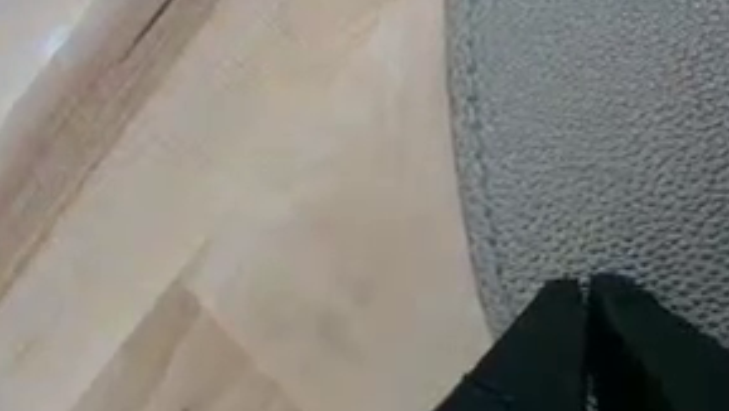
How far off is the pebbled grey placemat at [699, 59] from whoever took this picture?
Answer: roughly 0.103 metres
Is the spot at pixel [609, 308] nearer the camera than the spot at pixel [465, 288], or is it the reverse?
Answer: the spot at pixel [609, 308]
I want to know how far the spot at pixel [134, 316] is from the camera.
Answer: roughly 0.139 metres
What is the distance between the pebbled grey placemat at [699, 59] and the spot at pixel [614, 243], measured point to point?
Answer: roughly 0.027 metres
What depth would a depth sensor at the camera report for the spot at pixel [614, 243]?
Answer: roughly 0.107 metres
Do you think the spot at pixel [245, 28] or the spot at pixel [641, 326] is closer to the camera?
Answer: the spot at pixel [641, 326]
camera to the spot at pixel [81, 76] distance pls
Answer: roughly 0.146 metres
